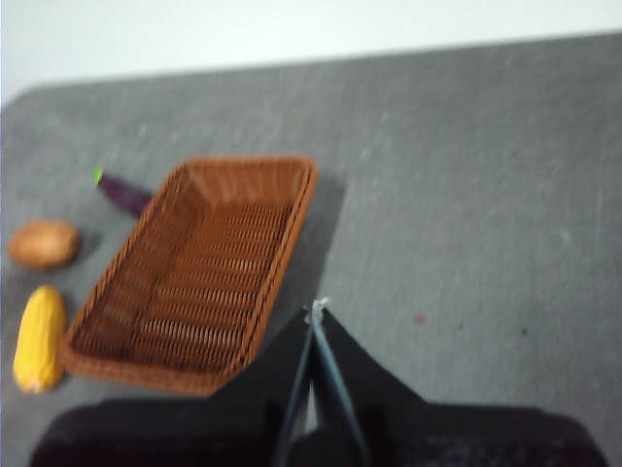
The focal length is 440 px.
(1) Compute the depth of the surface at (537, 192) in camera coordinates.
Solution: 48.3 cm.
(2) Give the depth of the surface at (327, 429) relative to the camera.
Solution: 9.4 cm.
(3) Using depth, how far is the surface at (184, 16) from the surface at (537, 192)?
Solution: 63.6 cm.
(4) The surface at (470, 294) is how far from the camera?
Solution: 41.9 cm.
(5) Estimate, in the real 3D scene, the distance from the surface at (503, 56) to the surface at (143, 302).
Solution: 60.7 cm.
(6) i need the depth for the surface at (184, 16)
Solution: 75.6 cm.
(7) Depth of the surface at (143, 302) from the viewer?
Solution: 46.5 cm.
